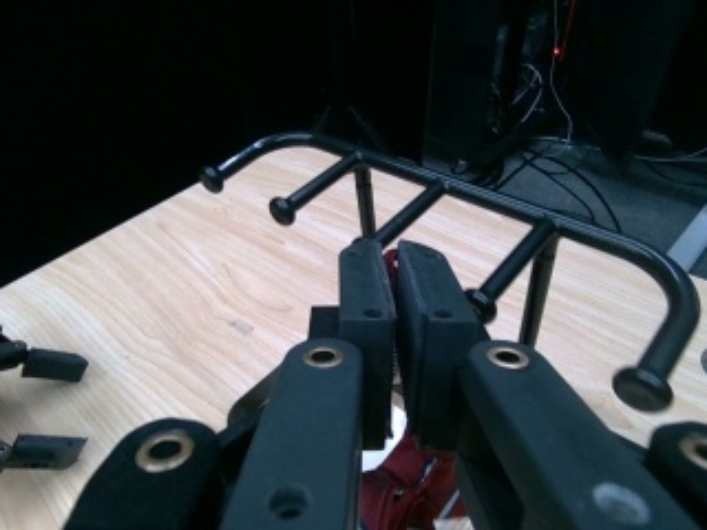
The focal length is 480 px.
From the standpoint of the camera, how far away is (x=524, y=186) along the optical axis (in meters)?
1.70

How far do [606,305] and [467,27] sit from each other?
1300 millimetres

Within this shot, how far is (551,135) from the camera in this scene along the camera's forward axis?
1.89 metres

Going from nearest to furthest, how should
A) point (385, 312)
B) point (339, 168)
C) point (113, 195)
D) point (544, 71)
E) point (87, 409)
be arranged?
1. point (385, 312)
2. point (339, 168)
3. point (87, 409)
4. point (113, 195)
5. point (544, 71)

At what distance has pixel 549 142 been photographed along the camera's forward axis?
75.13 inches

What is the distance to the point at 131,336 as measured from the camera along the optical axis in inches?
15.85

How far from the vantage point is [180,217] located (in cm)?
53.3

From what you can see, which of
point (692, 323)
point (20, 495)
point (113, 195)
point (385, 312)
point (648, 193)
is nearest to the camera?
point (385, 312)

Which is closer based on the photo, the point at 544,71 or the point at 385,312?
the point at 385,312

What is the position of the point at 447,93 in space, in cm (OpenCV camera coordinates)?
(31.3, -57.2, 160.3)

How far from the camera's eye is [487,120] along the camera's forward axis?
5.335 feet

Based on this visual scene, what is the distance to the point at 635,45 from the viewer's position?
1.38 m

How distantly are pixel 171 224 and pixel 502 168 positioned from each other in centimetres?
146.7

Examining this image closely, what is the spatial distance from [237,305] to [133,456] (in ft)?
1.23

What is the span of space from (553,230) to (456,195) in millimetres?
40

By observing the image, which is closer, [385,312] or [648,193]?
[385,312]

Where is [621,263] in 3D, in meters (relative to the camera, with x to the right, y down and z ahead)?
(0.237, -0.001, 0.424)

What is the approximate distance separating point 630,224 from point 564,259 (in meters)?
1.28

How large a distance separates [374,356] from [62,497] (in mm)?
319

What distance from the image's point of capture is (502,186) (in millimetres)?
1708

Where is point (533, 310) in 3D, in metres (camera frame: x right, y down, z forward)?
(0.074, 0.019, 0.198)

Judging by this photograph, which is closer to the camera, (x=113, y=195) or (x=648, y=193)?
(x=113, y=195)

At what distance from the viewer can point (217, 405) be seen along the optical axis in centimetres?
34.6
